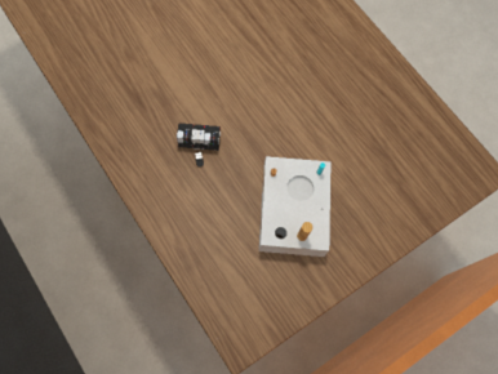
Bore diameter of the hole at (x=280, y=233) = 1 inch
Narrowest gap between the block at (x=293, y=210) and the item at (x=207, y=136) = 4 inches
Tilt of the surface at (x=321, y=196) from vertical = 90 deg
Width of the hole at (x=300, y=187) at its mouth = 2 inches
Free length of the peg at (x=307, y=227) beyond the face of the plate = 3 inches
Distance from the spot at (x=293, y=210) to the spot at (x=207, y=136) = 9 inches
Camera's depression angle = 72 deg
